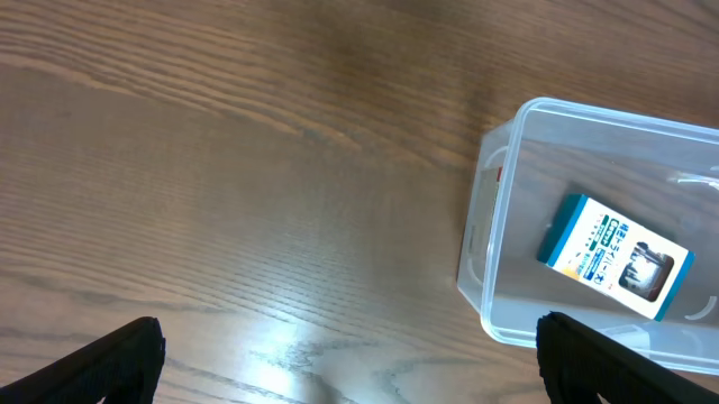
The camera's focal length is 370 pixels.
**Question:** Tell me the along-axis distance from the gripper's tips to the container seen at [637, 161]. Reply in plain English.
**Answer:** Measured along the approach axis, the fingertips are short of the container seen at [637, 161] by 288 mm.

**Question:** Left of the end effector or right of it, where's the container seen at [637, 161]? Reply in plain English.
**Answer:** In the photo, the container seen at [637, 161] is found to the right of the gripper.

